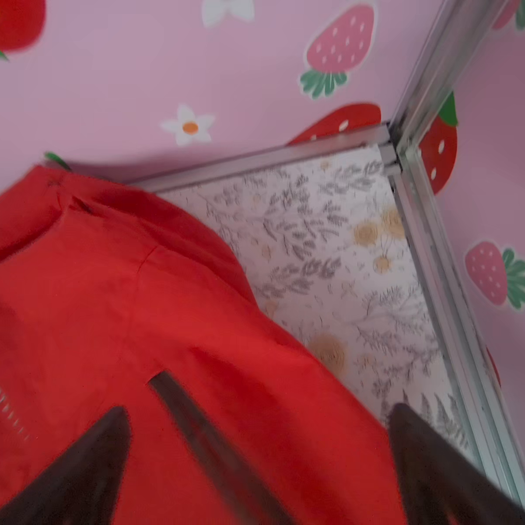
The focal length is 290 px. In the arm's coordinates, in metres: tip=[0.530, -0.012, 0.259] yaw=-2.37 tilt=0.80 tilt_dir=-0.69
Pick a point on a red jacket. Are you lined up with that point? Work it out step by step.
Red jacket: pixel (56, 272)
Spot straight below the gripper: (282, 387)
Gap right in the picture: about -0.225 m
Gap up in the picture: about 0.103 m
Picture right, in the arm's axes = (cos(yaw), sin(yaw)) = (cos(-2.37), sin(-2.37)) = (-0.717, -0.697)
Picture up, in the arm's axes = (-sin(yaw), cos(yaw)) = (0.697, -0.717)
Move = gap right * picture right + gap up * picture up = -0.225 * (-0.717, -0.697) + 0.103 * (0.697, -0.717) = (0.233, 0.083) m
New position = tip + move = (0.530, -0.012) + (0.233, 0.083) = (0.763, 0.071) m
Length of the move = sqrt(0.233^2 + 0.083^2) = 0.247 m
Lined up (within 0.02 m)? 0.247 >= 0.02, so no
